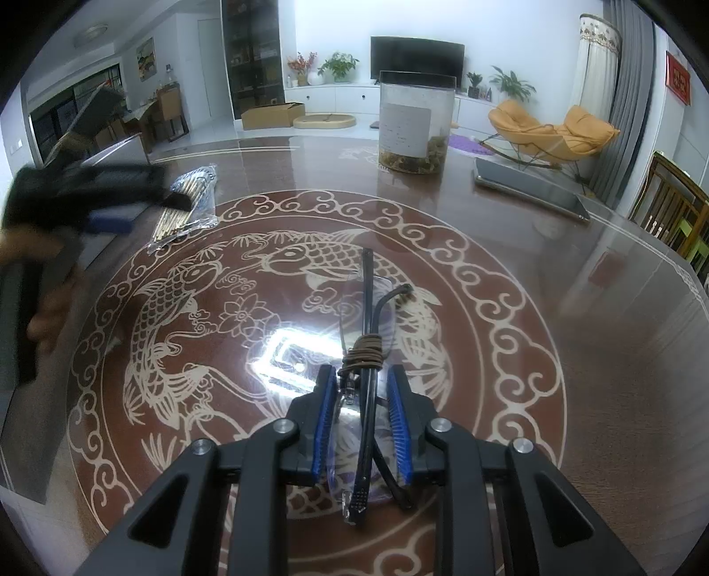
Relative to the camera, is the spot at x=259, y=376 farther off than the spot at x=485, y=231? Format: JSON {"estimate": false}
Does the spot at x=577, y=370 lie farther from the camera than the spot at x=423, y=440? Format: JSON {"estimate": true}
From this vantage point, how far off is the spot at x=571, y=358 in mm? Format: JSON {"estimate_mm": 133}
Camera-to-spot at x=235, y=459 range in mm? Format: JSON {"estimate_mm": 64}
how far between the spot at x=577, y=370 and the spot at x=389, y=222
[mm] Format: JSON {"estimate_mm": 175}
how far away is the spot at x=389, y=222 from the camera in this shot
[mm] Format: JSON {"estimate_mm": 207}
